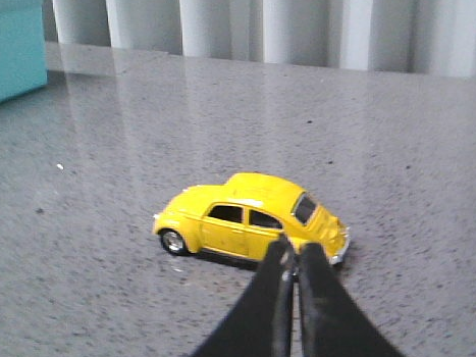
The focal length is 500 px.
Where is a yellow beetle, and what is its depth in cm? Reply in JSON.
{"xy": [233, 218], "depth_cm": 26.4}
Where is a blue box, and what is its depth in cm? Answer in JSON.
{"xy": [6, 65], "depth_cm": 51.2}
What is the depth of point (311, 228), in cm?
25.8
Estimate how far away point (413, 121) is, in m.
0.477
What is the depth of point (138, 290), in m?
0.255
